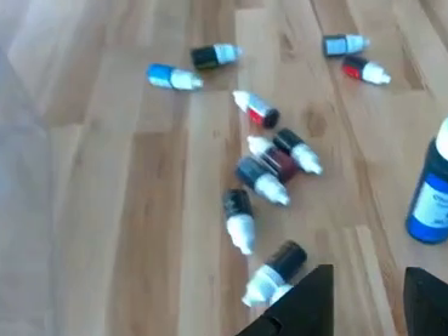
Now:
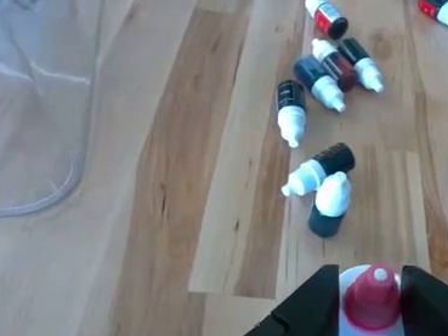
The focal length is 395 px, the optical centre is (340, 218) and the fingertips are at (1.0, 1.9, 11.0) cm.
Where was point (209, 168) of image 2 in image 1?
[174, 296]
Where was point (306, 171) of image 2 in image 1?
[262, 280]
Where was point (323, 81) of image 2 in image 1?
[264, 180]
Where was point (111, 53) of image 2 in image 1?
[66, 203]
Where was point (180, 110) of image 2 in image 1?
[137, 244]
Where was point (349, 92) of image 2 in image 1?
[291, 181]
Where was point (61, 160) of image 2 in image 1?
[37, 322]
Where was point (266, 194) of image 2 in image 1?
[230, 306]
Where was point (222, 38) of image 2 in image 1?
[165, 157]
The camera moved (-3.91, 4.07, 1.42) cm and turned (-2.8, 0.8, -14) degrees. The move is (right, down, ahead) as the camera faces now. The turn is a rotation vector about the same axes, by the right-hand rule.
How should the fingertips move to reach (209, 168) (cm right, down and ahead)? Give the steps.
In image 1: (174, 296)
Lens distortion: small
Corrected for the turn = (174, 296) rotated by (2.8, -0.8, 14) degrees = (157, 234)
Shift in y = 234 − 168 = 66 px
Pixels from centre = 234 − 218 = 16 px
Depth = (focal length × move down − pixels from centre × move ahead) ÷ shift = (395 × 4.07 − 16 × 1.42) ÷ 66 = (1607.65 − 22.72) ÷ 66 = 1584.93 ÷ 66 = 24.0 cm
Right of the camera = (x − centre x) × depth ÷ focal length = (209 − 340) × 24.0 ÷ 395 = -8.0 cm
Down from the camera = (y − centre y) × depth ÷ focal length = (168 − 218) × 24.0 ÷ 395 = -3.0 cm
Offset = (right, down, depth) − fingertips = (-8.0, -3.0, 24.0) − (1.0, 1.9, 11.0) = (-9.0, -4.9, 13.0) cm
Would closing now pinch that exact spot? no
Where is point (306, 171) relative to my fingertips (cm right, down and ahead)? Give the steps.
In image 1: (262, 280)
Lens distortion: small
Corrected for the turn = (262, 280) rotated by (2.8, -0.8, 14) degrees = (246, 239)
Shift in y = 239 − 171 = 68 px
Pixels from centre = 239 − 218 = 21 px
Depth = (focal length × move down − pixels from centre × move ahead) ÷ shift = (395 × 4.07 − 21 × 1.42) ÷ 68 = (1607.65 − 29.82) ÷ 68 = 1577.83 ÷ 68 = 23.2 cm
Right of the camera = (x − centre x) × depth ÷ focal length = (306 − 340) × 23.2 ÷ 395 = -2.0 cm
Down from the camera = (y − centre y) × depth ÷ focal length = (171 − 218) × 23.2 ÷ 395 = -2.8 cm
Offset = (right, down, depth) − fingertips = (-2.0, -2.8, 23.2) − (1.0, 1.9, 11.0) = (-3.0, -4.7, 12.2) cm
Would closing now pinch that exact spot? no
